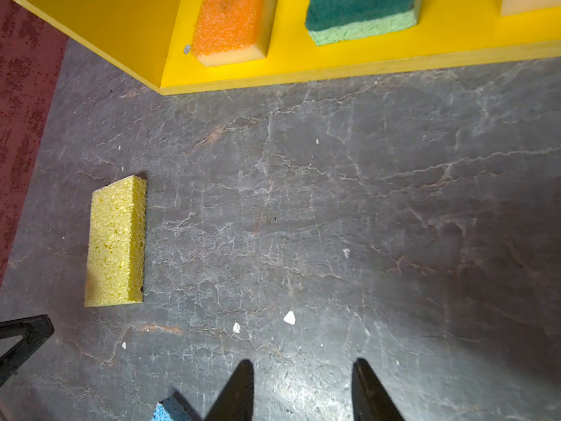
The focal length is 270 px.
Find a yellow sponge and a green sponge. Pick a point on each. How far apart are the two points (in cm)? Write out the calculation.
Yellow sponge: pixel (117, 209), depth ≈ 27.9 cm
Green sponge: pixel (346, 13), depth ≈ 16.8 cm
Gap in the image plane ≈ 24.4 cm
Depth gap = 27.9 − 16.8 = 11.1 cm
Total distance = √(gap in the image plane² + depth gap²) = √(24.4² + 11.1²) = 26.8 cm
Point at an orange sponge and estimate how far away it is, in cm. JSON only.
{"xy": [235, 21], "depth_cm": 21.2}
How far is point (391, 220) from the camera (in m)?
0.17
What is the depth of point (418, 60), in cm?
16.5
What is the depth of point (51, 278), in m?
0.35
